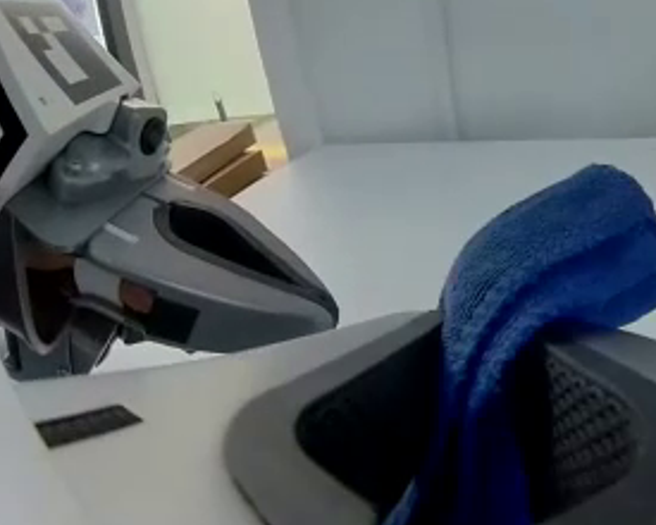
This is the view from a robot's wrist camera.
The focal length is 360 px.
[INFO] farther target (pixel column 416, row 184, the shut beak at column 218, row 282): pixel column 416, row 184
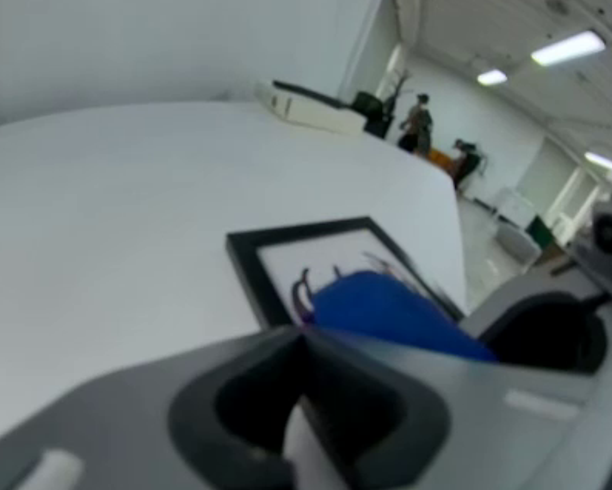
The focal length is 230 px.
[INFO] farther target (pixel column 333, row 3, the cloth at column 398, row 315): pixel column 333, row 3
